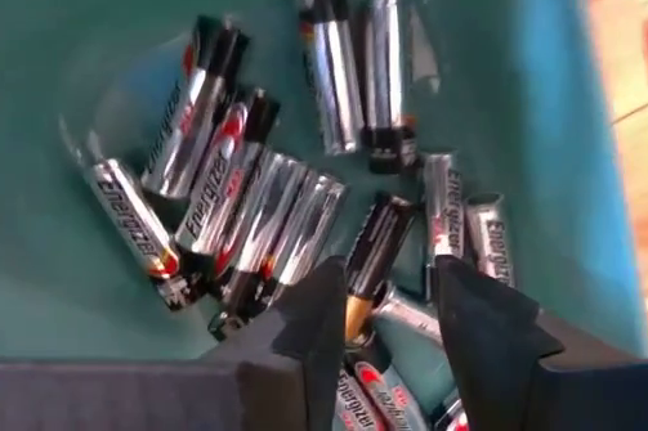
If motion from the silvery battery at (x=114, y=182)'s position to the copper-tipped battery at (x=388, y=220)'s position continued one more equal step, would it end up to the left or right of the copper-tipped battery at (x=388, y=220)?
Right.

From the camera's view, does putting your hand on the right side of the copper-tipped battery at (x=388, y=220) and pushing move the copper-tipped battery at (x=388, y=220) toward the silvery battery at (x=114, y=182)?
Yes.

